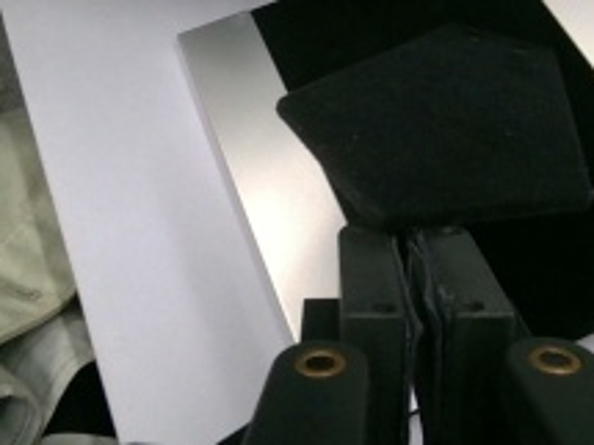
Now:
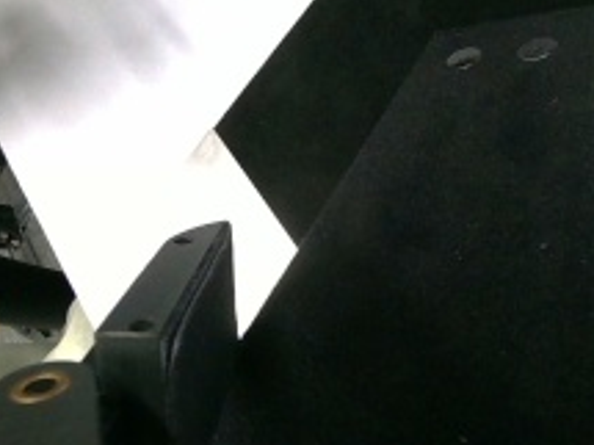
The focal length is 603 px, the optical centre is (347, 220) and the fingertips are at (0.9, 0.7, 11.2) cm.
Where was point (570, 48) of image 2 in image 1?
[539, 60]
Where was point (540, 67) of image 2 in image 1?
[520, 56]
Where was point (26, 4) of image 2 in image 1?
out of view
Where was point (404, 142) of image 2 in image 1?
[436, 56]
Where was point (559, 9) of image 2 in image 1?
[531, 42]
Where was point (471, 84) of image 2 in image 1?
[479, 51]
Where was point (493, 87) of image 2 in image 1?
[494, 57]
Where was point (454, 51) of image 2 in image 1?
[466, 31]
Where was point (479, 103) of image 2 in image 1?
[486, 54]
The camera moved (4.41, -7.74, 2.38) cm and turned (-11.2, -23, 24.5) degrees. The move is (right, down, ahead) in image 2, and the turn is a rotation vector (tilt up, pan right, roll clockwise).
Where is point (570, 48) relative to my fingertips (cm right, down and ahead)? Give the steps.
Same point in image 1: (539, 60)
Lens distortion: small
With the camera's turn undone = (539, 60) rotated by (11.2, 23, -24.5) degrees = (740, -281)
Disparity in y = -281 - 48 = -329 px
Pixels from centre = -281 - 220 = -501 px
Depth = (focal length * move down - pixels from centre * move ahead) / disparity = (603 * (-7.74) - (-501) * 2.38) / (-329) = (-4667.22 - (-1192.38)) / (-329) = -3474.84 / (-329) = 10.6 cm
Right of the camera = (x - centre x) * depth / focal length = (570 - 347) * 10.6 / 603 = 3.9 cm
Down from the camera = (y - centre y) * depth / focal length = (48 - 220) * 10.6 / 603 = -3.0 cm
From the fingertips = (right, down, depth) - fingertips = (3.9, -3.0, 10.6) - (0.9, 0.7, 11.2) = (3.0, -3.7, -0.6) cm
Between the fingers? no
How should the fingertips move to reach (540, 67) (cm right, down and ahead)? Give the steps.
Same point in image 1: (520, 56)
Lens distortion: small
With the camera's turn undone = (520, 56) rotated by (11.2, 23, -24.5) degrees = (710, -269)
Disparity in y = -269 - 67 = -336 px
Pixels from centre = -269 - 220 = -489 px
Depth = (focal length * move down - pixels from centre * move ahead) / disparity = (603 * (-7.74) - (-489) * 2.38) / (-336) = (-4667.22 - (-1163.82)) / (-336) = -3503.4 / (-336) = 10.4 cm
Right of the camera = (x - centre x) * depth / focal length = (540 - 347) * 10.4 / 603 = 3.3 cm
Down from the camera = (y - centre y) * depth / focal length = (67 - 220) * 10.4 / 603 = -2.6 cm
From the fingertips = (right, down, depth) - fingertips = (3.3, -2.6, 10.4) - (0.9, 0.7, 11.2) = (2.4, -3.3, -0.8) cm
Between the fingers? no
